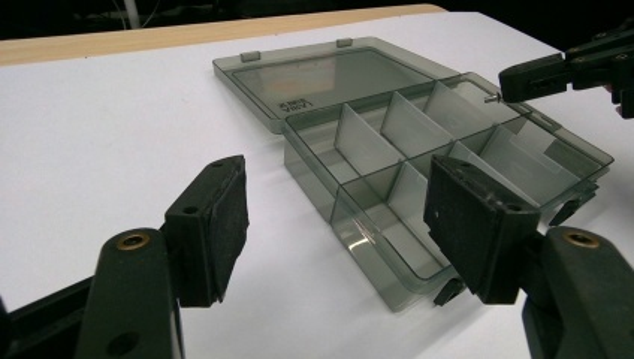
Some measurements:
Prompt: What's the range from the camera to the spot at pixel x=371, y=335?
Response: ~16.2 cm

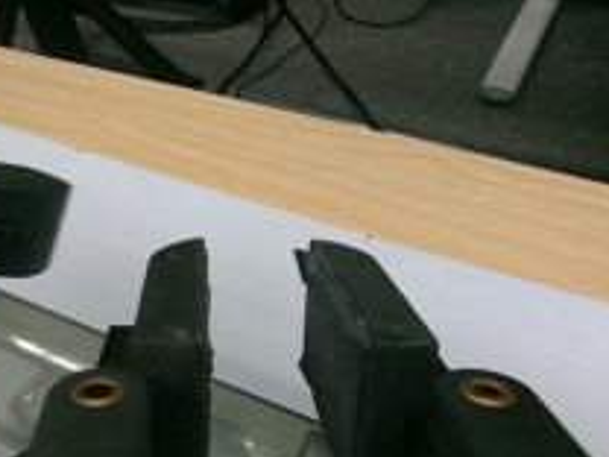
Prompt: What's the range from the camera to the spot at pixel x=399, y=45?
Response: ~155.5 cm

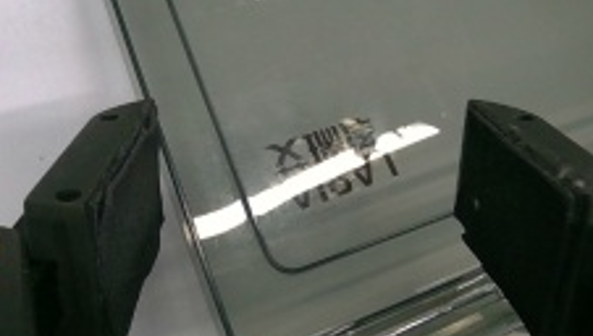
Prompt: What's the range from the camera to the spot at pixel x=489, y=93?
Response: ~15.3 cm

